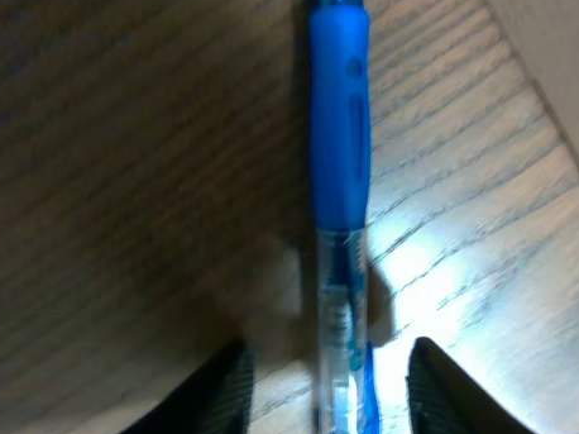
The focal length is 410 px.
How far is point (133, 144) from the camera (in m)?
0.078
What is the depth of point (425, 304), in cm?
10.3
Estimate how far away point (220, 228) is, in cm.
8.6
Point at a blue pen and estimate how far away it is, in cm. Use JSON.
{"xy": [339, 18], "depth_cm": 7.2}
